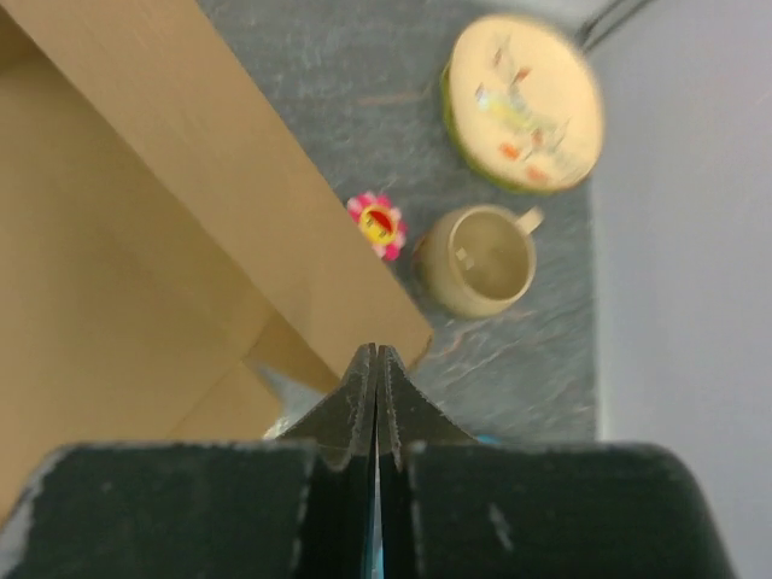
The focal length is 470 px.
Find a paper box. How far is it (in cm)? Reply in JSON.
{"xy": [129, 109], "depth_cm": 17.3}
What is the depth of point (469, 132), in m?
0.48
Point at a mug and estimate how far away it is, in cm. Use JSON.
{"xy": [475, 256], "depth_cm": 45.1}
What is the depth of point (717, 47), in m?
0.47
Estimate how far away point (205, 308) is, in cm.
38.0
